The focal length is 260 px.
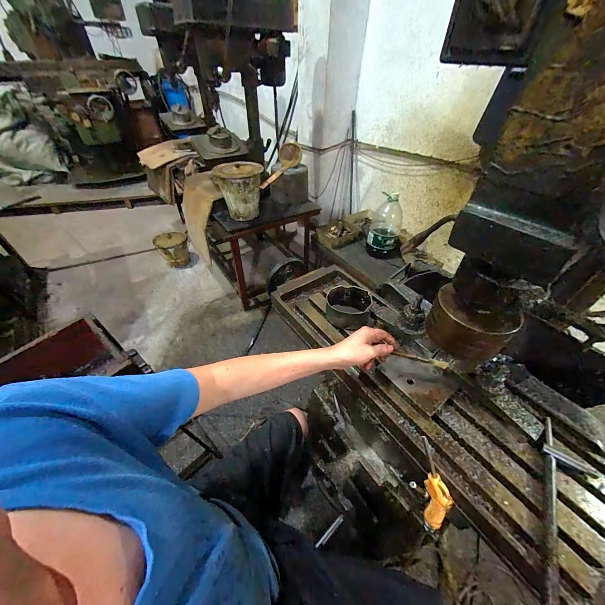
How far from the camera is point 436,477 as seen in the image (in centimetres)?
43.0

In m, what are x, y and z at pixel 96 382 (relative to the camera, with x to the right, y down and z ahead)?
(-0.222, 0.086, 0.283)

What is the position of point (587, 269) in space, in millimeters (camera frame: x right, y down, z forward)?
(336, -39, 309)

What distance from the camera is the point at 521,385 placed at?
51.9cm

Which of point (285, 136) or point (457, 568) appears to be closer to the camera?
point (457, 568)

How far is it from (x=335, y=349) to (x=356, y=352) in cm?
3.5

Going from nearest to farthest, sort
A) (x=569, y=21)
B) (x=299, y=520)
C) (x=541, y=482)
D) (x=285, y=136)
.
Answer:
1. (x=569, y=21)
2. (x=541, y=482)
3. (x=299, y=520)
4. (x=285, y=136)

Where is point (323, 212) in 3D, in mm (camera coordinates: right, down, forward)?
(184, -788, 2287)

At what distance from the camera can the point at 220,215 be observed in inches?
61.25

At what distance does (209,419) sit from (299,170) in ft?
4.828

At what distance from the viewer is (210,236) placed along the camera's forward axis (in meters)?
2.349

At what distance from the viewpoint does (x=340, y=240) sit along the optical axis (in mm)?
1713

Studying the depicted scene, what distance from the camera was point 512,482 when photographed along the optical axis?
41.5 centimetres

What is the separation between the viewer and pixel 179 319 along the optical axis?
1.800 meters

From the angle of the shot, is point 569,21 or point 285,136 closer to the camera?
point 569,21

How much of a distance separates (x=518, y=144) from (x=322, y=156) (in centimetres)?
203.1

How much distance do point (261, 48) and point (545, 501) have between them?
1.882 meters

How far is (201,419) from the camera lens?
1317mm

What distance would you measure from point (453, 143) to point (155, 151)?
206.6 cm

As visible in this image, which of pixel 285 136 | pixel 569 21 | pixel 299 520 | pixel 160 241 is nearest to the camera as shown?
pixel 569 21

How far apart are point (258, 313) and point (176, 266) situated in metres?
0.909

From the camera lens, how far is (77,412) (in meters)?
0.240

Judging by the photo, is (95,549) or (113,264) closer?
(95,549)
